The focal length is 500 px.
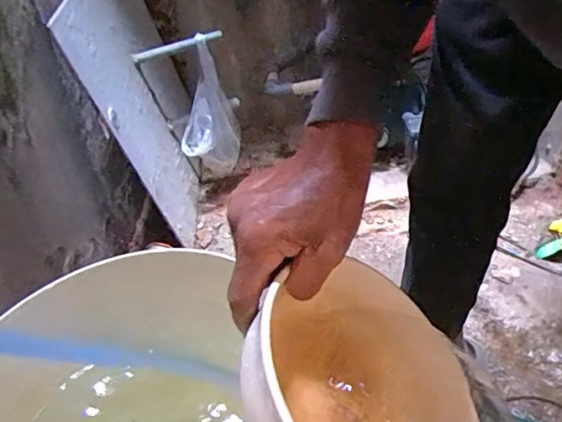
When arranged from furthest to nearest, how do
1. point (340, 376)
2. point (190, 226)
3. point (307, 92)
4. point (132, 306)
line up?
point (307, 92) > point (190, 226) > point (132, 306) > point (340, 376)

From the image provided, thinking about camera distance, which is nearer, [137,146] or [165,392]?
[165,392]

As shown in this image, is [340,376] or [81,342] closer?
[340,376]

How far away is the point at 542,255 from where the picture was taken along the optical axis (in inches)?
36.75

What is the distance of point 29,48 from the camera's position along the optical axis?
29.06 inches

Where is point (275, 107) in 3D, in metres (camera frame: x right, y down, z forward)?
(-0.011, -0.286, 1.343)

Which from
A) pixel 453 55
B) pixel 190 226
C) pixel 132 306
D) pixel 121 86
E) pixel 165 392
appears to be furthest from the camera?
pixel 190 226

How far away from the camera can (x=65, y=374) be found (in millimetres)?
550

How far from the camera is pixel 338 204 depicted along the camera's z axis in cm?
31.0

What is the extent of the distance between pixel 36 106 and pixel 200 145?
361 mm

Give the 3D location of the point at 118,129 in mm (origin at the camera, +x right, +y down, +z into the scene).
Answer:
(-269, -138, 848)

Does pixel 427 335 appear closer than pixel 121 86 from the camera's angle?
Yes

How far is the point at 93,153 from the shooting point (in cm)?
92.9

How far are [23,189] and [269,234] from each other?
56.0 centimetres

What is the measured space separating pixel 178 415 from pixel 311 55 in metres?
0.962

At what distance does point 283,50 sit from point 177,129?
423 millimetres

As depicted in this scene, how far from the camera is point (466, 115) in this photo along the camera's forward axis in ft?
1.509

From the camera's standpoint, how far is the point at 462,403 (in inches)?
13.74

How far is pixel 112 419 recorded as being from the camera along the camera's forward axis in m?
0.560

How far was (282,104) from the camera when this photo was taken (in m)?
1.344

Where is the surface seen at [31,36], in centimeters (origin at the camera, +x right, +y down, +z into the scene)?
(-36.7, -26.0, 74.7)

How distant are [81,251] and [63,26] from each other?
13.89 inches

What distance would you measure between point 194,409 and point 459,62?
0.479 m
